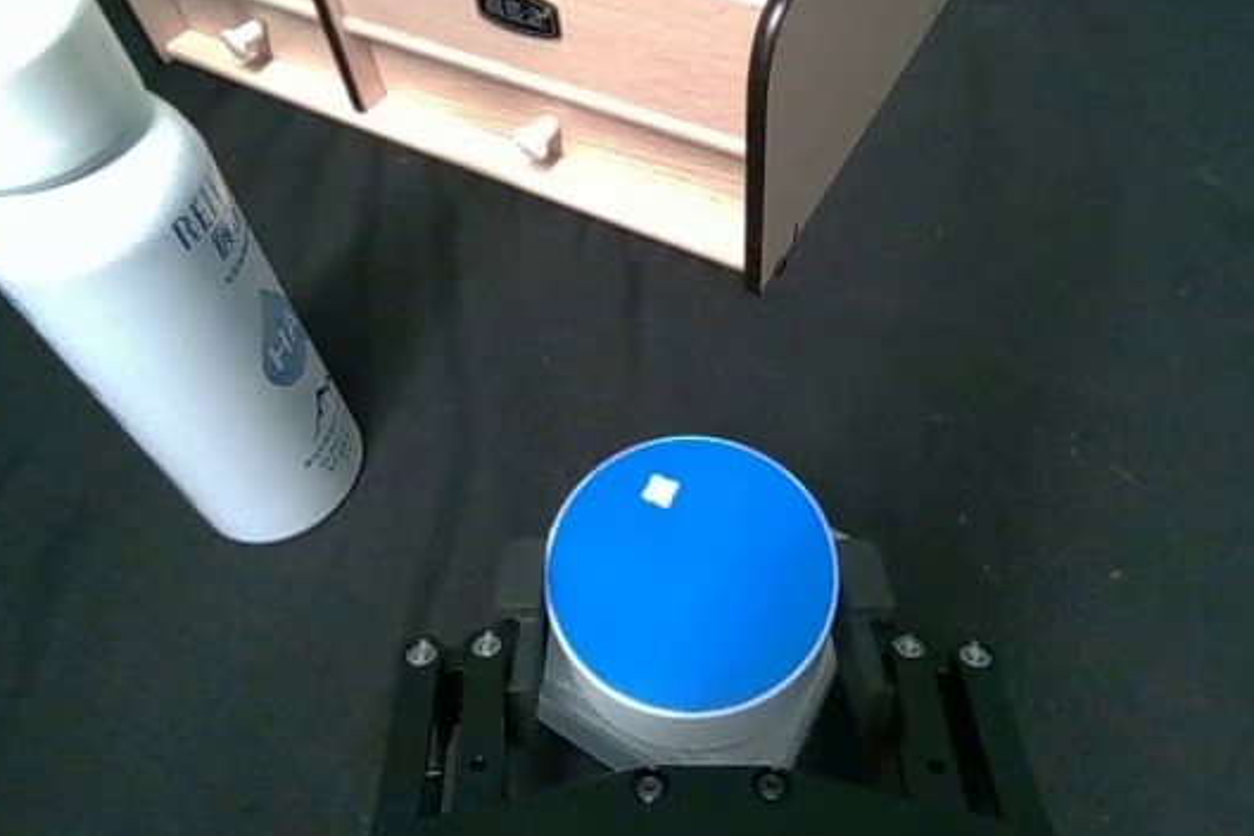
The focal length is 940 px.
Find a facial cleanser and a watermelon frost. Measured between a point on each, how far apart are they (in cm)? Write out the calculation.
Facial cleanser: at (155, 281), depth ≈ 17.2 cm
Watermelon frost: at (689, 578), depth ≈ 14.3 cm
Gap across the image ≈ 10.7 cm
Depth gap = 17.2 − 14.3 = 2.9 cm
Distance = √(gap across the image² + depth gap²) = √(10.7² + 2.9²) = 11.1 cm
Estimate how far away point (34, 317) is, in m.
0.173
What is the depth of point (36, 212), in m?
0.158
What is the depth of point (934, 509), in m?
0.234
